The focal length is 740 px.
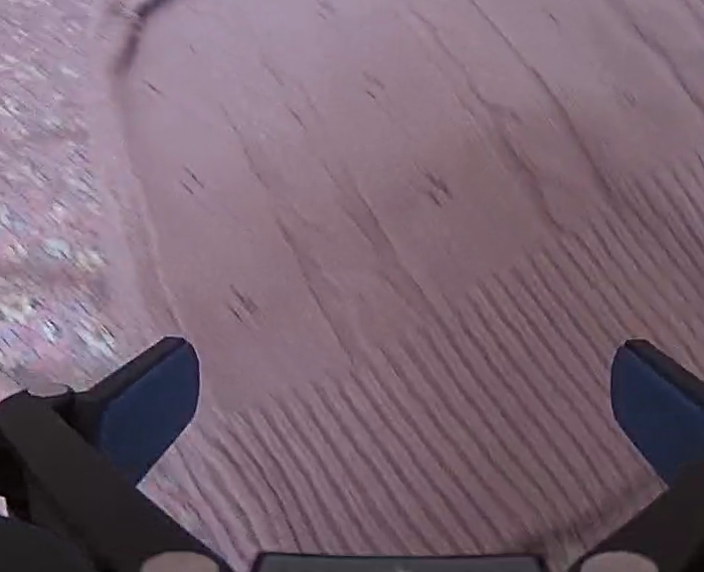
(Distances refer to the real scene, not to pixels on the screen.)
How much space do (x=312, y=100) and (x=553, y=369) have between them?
0.128 m

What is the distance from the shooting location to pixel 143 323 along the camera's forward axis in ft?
0.752

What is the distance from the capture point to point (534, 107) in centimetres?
22.9

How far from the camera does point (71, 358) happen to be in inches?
9.04

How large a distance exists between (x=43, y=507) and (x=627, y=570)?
6.4 cm

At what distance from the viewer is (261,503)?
191 millimetres

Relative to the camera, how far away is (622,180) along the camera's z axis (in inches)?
8.20

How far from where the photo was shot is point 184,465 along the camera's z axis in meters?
0.202

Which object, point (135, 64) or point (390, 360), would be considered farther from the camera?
point (135, 64)

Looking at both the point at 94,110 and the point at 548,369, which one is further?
the point at 94,110

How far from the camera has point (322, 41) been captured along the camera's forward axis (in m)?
0.272

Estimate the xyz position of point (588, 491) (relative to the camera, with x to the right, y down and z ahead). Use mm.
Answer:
(56, 51, 171)

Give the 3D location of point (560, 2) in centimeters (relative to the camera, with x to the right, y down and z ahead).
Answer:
(7.6, -10.2, 25.0)

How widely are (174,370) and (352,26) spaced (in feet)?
0.595

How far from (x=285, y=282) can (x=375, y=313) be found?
31 millimetres

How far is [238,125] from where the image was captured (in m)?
0.262

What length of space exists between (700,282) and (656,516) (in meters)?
0.136

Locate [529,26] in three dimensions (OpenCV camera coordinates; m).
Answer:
(0.063, -0.091, 0.248)

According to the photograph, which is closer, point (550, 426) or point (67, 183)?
point (550, 426)

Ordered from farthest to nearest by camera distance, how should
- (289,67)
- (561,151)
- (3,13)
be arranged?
(3,13)
(289,67)
(561,151)

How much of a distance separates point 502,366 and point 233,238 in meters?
0.096

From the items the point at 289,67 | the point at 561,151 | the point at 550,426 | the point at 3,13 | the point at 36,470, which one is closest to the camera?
the point at 36,470

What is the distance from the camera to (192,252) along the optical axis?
239 millimetres
